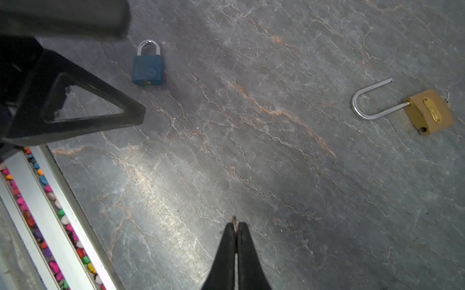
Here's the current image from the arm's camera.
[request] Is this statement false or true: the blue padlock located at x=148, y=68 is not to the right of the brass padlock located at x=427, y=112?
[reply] true
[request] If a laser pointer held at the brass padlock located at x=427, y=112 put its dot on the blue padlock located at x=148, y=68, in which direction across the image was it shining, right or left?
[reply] left
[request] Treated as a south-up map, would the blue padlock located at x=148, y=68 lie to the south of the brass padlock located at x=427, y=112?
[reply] yes
